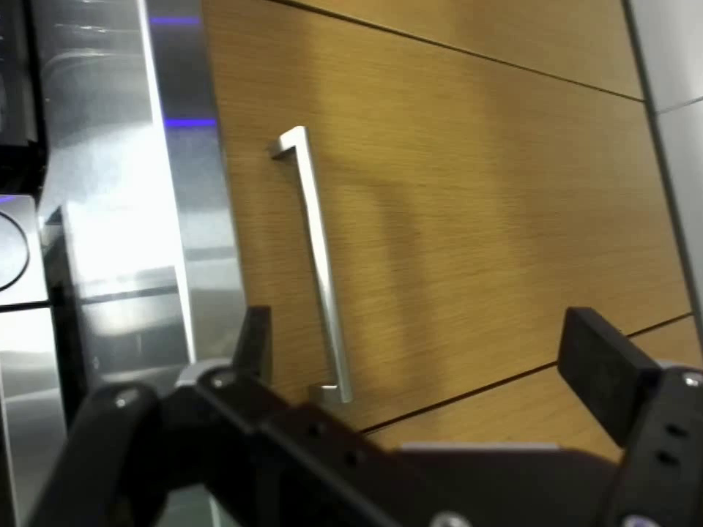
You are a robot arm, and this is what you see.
| farther-by the point at [425, 82] vs the point at [351, 307] (inches) | 4.5 |
| farther-by the point at [431, 271] vs the point at [179, 291] (inches) | 6.6 |
| farther-by the point at [83, 300] vs the point at [531, 493] (inches) | 12.4 |
| the point at [455, 424] depth estimate (inches) | 16.5 |
| the point at [351, 307]–the point at [179, 291] distance (inches) | 5.4 |
